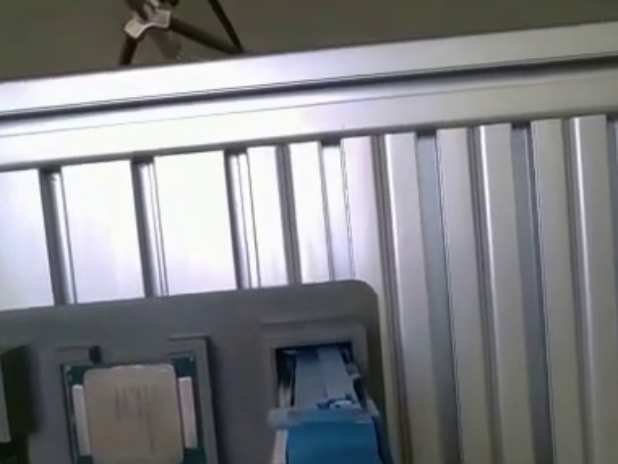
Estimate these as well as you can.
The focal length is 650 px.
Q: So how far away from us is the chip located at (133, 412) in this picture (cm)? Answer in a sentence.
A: The camera sees the chip located at (133, 412) at a depth of 24.3 cm.
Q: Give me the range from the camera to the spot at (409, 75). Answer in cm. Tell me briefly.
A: The spot at (409, 75) sits 27.6 cm from the camera.
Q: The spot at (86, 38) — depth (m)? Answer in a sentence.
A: Measured from the camera, the spot at (86, 38) is 1.007 m away.
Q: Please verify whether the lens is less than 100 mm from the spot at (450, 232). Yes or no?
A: no
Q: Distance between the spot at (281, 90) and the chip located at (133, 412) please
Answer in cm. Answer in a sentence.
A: In the real scene, the spot at (281, 90) and the chip located at (133, 412) are separated by 14.4 cm, point to point.
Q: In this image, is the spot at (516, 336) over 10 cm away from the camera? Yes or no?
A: yes
